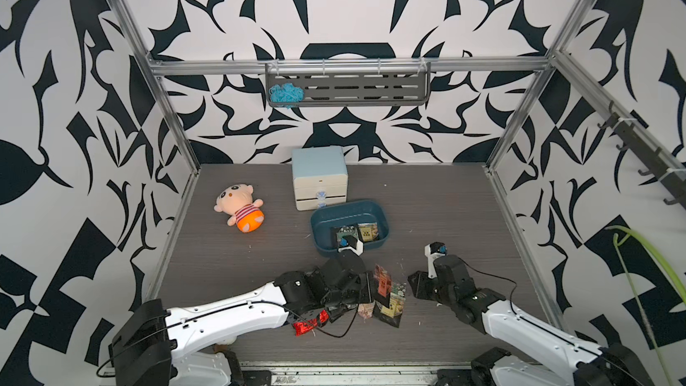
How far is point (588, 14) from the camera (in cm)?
81.3
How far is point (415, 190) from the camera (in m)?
1.20
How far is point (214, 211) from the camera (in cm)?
102.7
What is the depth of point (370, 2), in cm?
81.9
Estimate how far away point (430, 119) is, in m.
1.12
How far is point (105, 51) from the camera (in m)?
0.79
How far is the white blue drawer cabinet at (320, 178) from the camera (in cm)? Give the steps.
Edge pixels: (318, 147), (323, 209)
Real size: about 20.5 cm
Apparent size = sqrt((323 - 318)^2 + (209 - 147)^2) = 62 px
Focal length: about 310 px
Distance = focal length * real size / apparent size = 310 * 20.5 / 62 = 102.5 cm
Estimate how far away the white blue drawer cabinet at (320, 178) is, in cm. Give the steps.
Edge pixels: (294, 180), (347, 176)
Real size: about 16.6 cm
Apparent size = sqrt((347 - 294)^2 + (180 - 176)^2) = 53 px
Distance = focal length * real size / apparent size = 310 * 16.6 / 53 = 97.1 cm
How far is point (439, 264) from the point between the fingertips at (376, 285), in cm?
15.6
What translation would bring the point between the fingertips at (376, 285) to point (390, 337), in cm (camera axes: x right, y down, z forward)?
4.9, 16.0, 8.4
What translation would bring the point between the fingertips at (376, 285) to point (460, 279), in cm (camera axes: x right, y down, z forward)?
16.8, -3.5, -7.7
